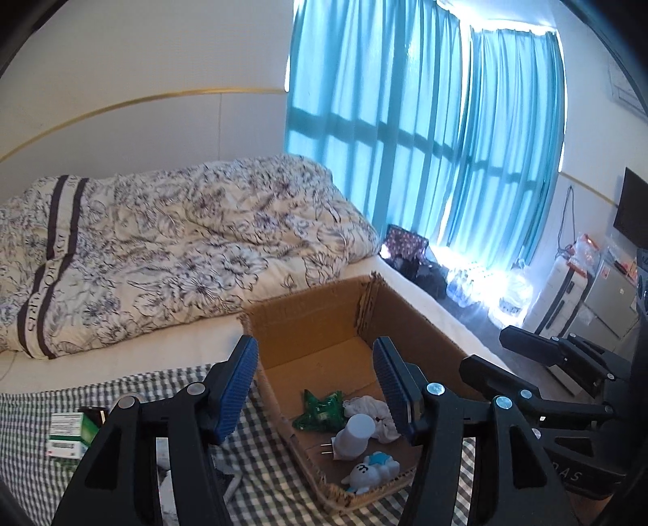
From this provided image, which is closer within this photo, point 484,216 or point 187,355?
point 187,355

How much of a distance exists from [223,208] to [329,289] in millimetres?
439

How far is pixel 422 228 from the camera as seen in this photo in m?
2.070

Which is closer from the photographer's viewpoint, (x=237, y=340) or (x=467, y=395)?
(x=467, y=395)

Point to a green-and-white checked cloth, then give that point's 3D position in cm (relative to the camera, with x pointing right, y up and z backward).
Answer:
(276,478), at (-5.2, -27.1, -25.5)

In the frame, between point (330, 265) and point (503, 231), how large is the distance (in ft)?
6.113

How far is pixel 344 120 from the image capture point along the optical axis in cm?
125.0

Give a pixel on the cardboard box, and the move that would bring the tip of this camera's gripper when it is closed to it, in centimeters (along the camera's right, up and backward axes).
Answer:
[312, 320], offset (-0.2, -3.2, -25.7)

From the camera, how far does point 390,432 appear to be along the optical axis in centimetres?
29.1

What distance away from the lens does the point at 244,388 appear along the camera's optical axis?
0.099 meters

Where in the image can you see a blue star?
(380, 459)

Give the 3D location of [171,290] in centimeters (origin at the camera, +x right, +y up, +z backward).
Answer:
(-29.5, -2.7, -45.7)

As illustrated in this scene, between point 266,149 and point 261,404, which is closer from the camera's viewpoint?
point 261,404

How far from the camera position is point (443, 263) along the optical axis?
189.2 cm

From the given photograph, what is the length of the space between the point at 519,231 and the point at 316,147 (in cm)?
164.8

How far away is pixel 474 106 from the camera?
4.669ft

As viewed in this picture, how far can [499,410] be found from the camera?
0.061m

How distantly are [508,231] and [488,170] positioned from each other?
0.540 m

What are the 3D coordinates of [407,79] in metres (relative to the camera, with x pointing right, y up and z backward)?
(0.647, 1.375, -1.226)

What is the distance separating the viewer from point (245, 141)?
1.044 meters
